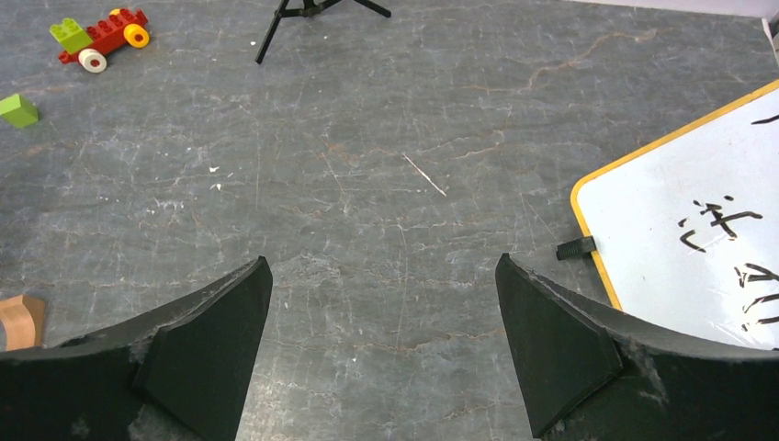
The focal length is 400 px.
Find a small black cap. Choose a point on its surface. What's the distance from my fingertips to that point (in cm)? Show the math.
Where the fingertips would meet: at (383, 266), depth ≈ 15.0 cm
Small black cap: at (576, 247), depth ≈ 33.9 cm
Forward = object depth - fingertip depth = 33.9 - 15.0 = 18.9 cm
Right of the fingertips ≈ 16.3 cm
Down from the fingertips ≈ 0.5 cm
Distance = √(forward² + right² + down²) = √(18.9² + 16.3² + 0.5²) = 25.0 cm
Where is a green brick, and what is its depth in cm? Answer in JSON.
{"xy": [18, 109], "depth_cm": 46.6}
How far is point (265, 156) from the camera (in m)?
0.439
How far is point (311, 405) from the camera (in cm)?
32.1
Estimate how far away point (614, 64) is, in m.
0.468
